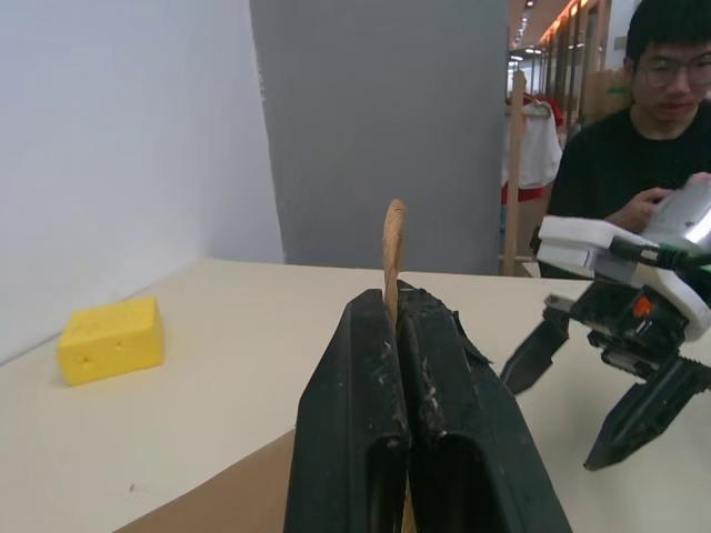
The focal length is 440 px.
(1) Camera distance of pixel (x=651, y=275)? A rough figure will do.
Solution: Maybe 0.23 metres.
(2) From the camera, how far is the top loop handle @ (x=393, y=239)? A rough figure will do.
Solution: The depth is 0.09 metres.
(3) How far is pixel (x=159, y=339) from me, looking through this camera? A rough figure will do.
Solution: Estimated at 0.51 metres.
(4) Please estimate how far the top loop handle @ (x=393, y=239) lies from pixel (x=673, y=28). A rough figure will do.
Solution: Roughly 1.02 metres.
(5) Between pixel (x=111, y=371) and pixel (x=360, y=345), how far is it? A rough figure will do.
Solution: Best guess: 0.51 metres.
(6) Depth to pixel (x=111, y=371), please. A rough figure will do.
Solution: Its depth is about 0.48 metres.
(7) From pixel (x=651, y=275), how far is pixel (x=159, y=339)? A rough figure will do.
Solution: About 0.48 metres.
(8) I want to know how far pixel (x=672, y=27) is from the camera. A rough figure will do.
Solution: Looks like 0.81 metres.
